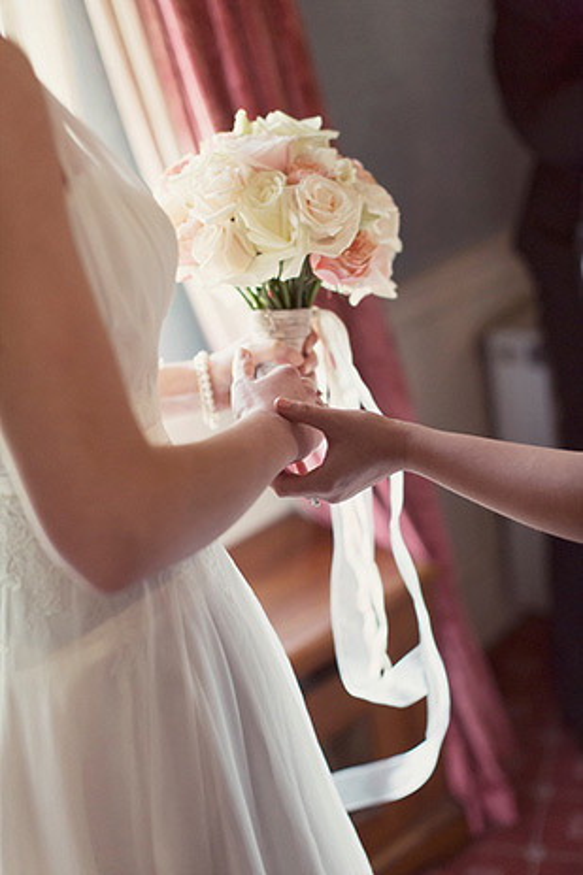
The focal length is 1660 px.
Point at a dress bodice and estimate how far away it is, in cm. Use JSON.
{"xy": [119, 253], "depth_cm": 131.6}
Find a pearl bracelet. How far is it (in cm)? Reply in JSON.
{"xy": [206, 389], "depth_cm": 157.4}
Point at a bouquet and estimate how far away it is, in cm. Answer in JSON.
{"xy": [280, 215], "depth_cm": 145.3}
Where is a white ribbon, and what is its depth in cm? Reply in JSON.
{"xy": [368, 608], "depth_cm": 166.2}
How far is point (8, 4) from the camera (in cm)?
173.5
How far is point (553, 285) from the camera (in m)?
2.335
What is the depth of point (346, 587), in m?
1.675
